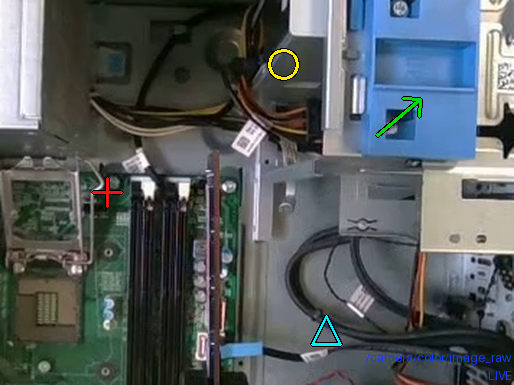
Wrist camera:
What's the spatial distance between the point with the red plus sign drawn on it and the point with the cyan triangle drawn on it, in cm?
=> 16.7 cm
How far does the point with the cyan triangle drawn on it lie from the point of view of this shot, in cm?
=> 37.7 cm
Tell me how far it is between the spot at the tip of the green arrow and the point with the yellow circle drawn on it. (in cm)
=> 7.0 cm
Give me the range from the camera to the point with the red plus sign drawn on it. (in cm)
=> 34.5 cm
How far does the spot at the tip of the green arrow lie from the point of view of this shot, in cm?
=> 21.3 cm
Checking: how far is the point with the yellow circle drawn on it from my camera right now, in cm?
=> 25.9 cm
